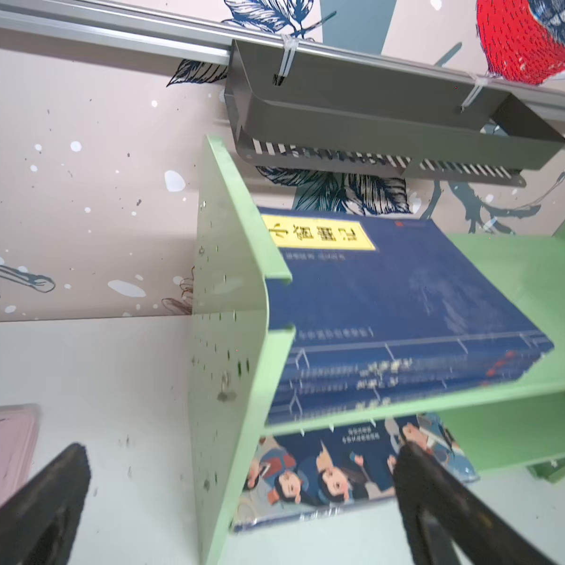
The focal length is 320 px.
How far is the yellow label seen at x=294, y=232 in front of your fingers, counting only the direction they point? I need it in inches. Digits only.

6.1

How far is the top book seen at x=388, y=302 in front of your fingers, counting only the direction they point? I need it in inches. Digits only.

4.2

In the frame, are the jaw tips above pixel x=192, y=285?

no

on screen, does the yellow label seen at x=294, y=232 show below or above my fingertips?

above

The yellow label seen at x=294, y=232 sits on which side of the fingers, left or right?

right

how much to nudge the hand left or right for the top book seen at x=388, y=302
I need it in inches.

right 3.7

